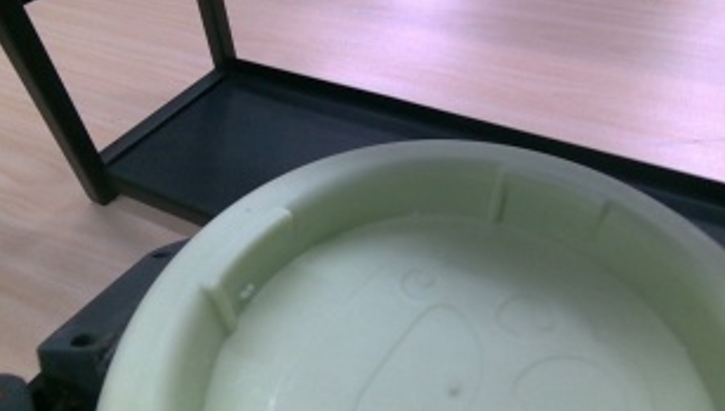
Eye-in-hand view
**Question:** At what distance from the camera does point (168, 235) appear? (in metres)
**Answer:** 0.231 m

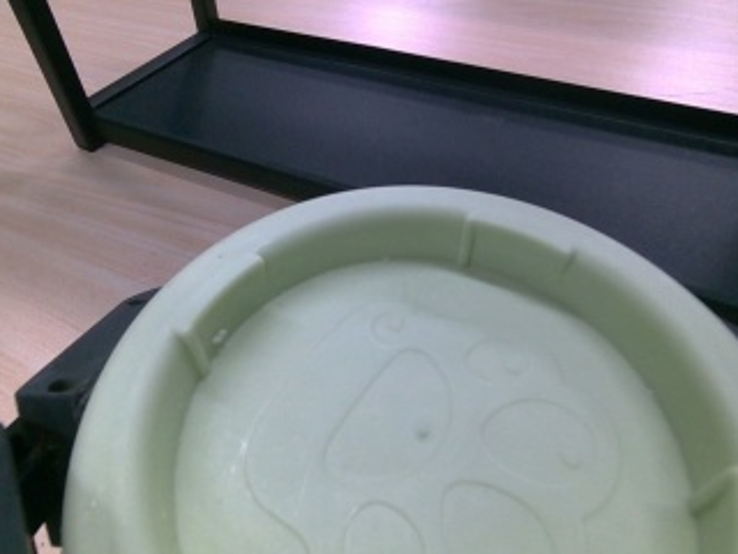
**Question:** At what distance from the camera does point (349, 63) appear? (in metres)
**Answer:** 0.253 m

